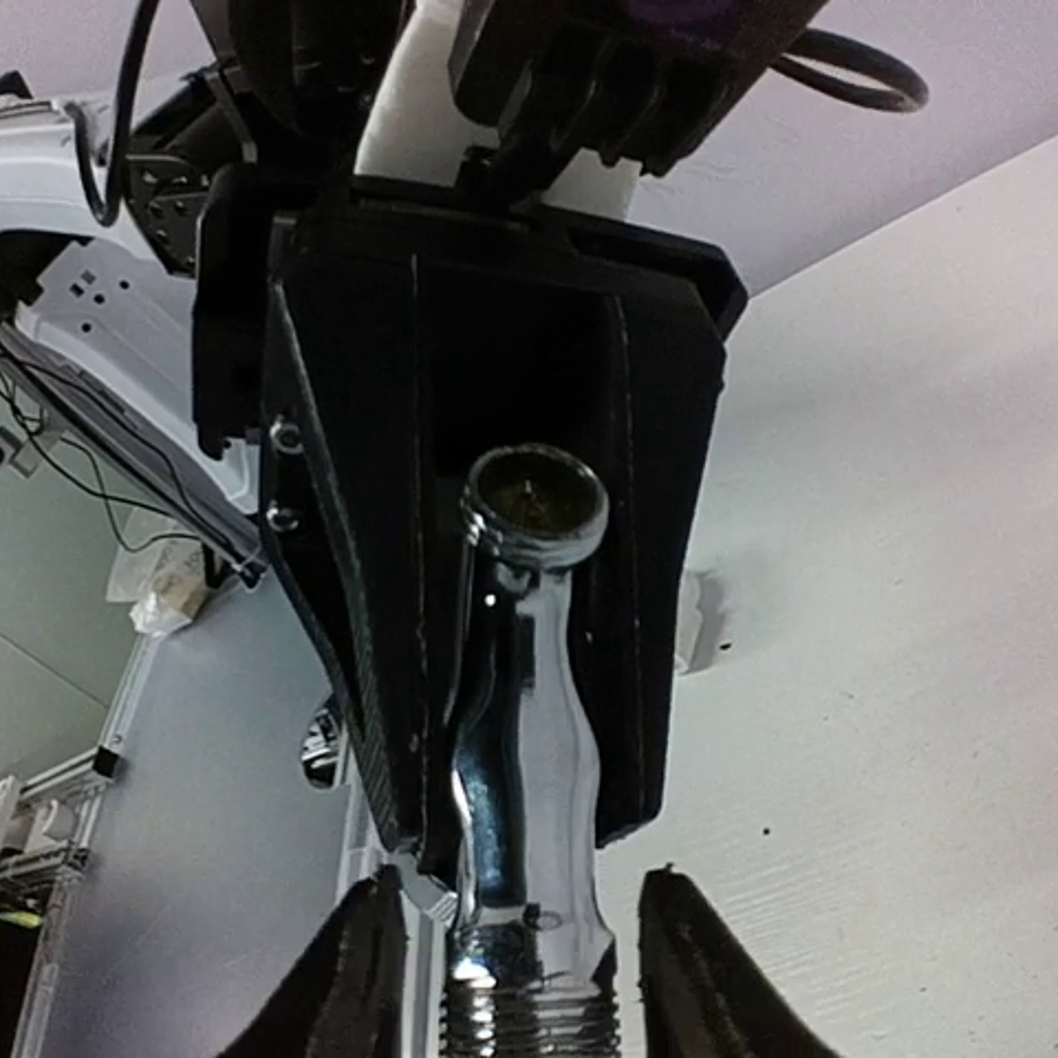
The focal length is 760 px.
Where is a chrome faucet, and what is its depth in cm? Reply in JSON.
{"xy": [530, 953], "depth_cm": 6.9}
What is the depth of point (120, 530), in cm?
82.8
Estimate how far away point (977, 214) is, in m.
0.446
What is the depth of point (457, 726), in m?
0.088
